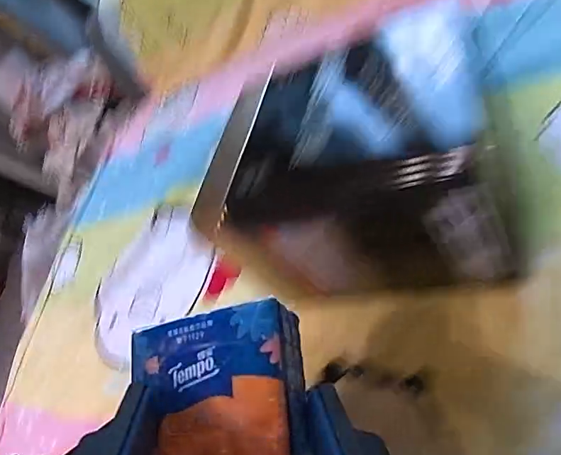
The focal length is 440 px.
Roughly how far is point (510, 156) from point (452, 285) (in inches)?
3.74

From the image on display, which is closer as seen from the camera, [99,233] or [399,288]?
[399,288]

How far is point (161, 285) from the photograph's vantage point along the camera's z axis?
0.397m

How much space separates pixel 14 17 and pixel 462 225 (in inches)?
52.40

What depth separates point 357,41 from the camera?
9.44 inches

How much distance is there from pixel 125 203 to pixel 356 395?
41.6 centimetres

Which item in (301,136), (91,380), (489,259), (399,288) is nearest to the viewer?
(489,259)

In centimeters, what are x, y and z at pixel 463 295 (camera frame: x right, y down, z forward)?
(9.9, 3.4, 21.9)

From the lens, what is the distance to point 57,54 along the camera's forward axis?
3.660ft

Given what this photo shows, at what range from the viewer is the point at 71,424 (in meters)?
0.358

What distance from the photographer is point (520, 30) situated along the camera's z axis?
29.5 cm

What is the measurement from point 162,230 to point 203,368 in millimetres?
349

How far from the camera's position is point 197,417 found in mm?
104

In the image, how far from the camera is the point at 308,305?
0.279 metres

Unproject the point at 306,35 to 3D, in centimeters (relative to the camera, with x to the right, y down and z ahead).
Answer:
(3.6, -23.8, 50.4)

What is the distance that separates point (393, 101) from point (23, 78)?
3.930ft

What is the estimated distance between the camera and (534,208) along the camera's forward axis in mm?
219

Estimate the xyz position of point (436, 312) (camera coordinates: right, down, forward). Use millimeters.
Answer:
(85, 44, 224)

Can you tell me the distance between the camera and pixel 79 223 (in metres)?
0.599

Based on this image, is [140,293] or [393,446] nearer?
[393,446]

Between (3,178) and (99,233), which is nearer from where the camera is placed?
(99,233)

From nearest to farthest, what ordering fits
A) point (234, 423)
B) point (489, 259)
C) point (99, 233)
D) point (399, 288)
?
point (234, 423)
point (489, 259)
point (399, 288)
point (99, 233)

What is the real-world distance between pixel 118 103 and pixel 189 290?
556mm
